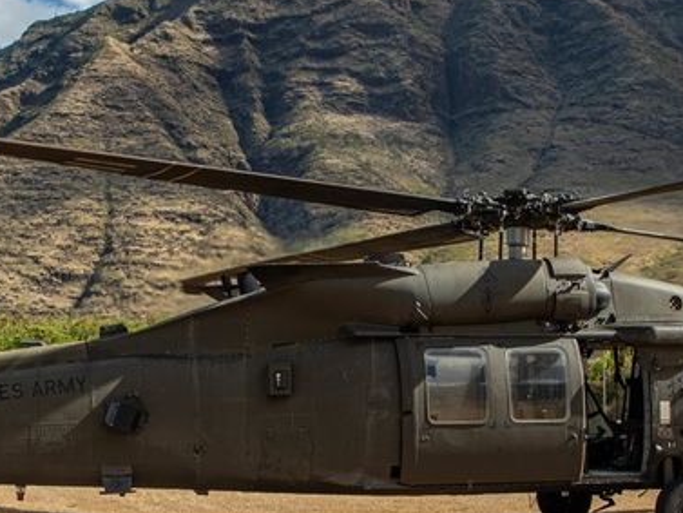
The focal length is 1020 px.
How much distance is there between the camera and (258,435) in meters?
12.3

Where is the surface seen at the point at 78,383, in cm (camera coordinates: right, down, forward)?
(-322, 156, 1207)

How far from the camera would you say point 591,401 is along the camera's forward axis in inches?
551

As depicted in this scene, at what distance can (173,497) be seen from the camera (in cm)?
1727

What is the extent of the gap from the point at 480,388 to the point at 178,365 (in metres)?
3.68

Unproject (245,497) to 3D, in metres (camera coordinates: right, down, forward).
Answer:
(-1.71, 4.28, 17.69)

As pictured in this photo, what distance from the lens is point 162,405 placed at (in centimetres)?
1218

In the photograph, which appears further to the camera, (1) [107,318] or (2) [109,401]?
(1) [107,318]

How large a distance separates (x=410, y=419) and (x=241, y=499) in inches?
242

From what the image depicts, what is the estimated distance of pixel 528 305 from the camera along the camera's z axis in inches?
506

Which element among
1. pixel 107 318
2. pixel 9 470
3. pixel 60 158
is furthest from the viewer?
pixel 107 318

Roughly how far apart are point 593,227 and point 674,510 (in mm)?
3472

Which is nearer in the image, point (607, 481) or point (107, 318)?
point (607, 481)

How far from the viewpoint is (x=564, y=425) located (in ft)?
41.3

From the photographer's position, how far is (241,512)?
1526cm

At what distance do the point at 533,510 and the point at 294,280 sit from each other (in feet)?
18.4

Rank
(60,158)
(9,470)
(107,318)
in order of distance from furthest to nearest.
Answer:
(107,318), (9,470), (60,158)

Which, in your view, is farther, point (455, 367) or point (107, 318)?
point (107, 318)

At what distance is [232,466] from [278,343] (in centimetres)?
162

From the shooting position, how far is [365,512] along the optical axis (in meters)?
15.2

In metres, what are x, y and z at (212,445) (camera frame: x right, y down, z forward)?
(-1.58, 2.31, 12.18)

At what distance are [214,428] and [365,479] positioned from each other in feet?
6.28

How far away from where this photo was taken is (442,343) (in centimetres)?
1266
